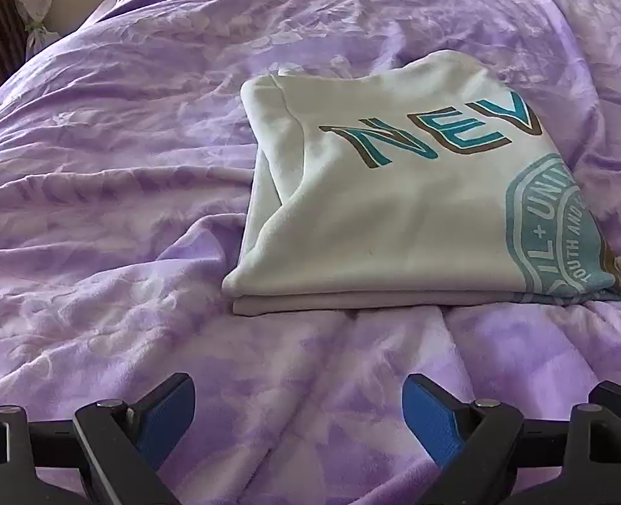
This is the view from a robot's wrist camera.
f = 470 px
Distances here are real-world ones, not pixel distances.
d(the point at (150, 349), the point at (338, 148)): 18.5 cm
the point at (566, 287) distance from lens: 25.6 cm
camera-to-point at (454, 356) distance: 21.8 cm
